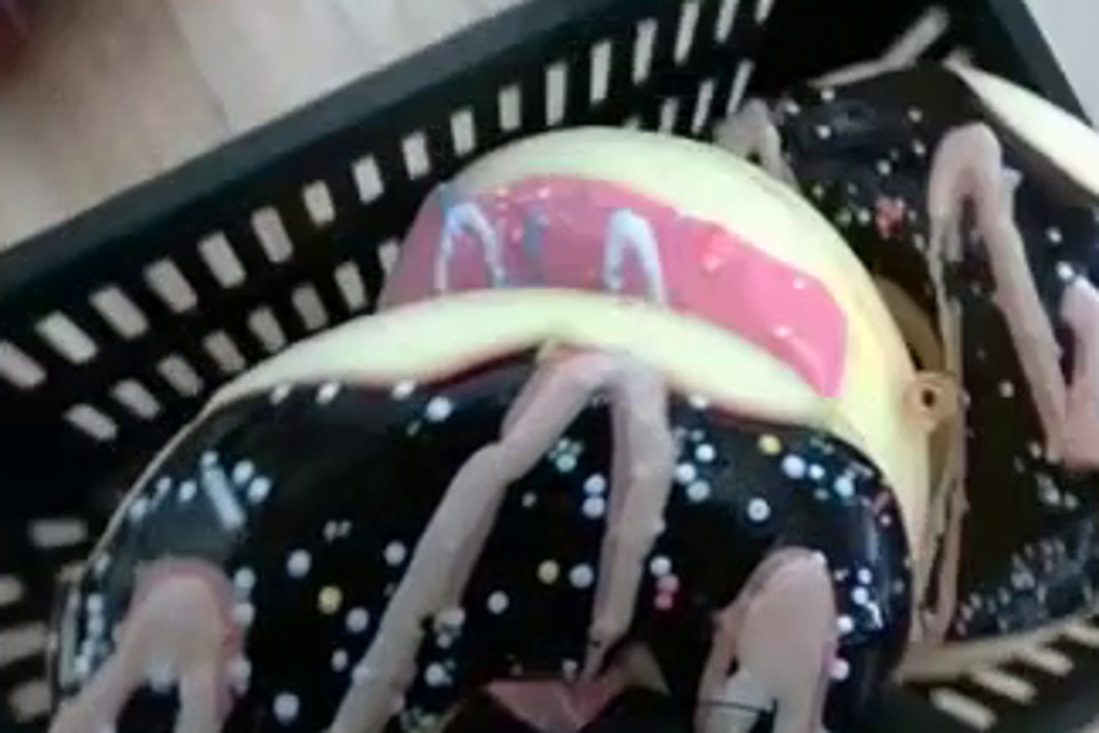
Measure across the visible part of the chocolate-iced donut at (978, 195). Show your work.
Real size ≈ 7.1 cm
Edge pixels: (902, 64), (1096, 604)
Apparent size = √((1096 - 902)² + (604 - 64)²) = 574 px
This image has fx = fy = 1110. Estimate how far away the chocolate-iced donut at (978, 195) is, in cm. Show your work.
Distance from the camera = focal length × real size / apparent size = 1110 × 7.1 / 574 = 13.7 cm
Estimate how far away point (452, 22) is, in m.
0.186
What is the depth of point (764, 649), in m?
0.087
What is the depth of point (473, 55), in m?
0.132
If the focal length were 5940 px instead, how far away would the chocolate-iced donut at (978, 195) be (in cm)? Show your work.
Distance from the camera = focal length × real size / apparent size = 5940 × 7.1 / 574 = 73.5 cm
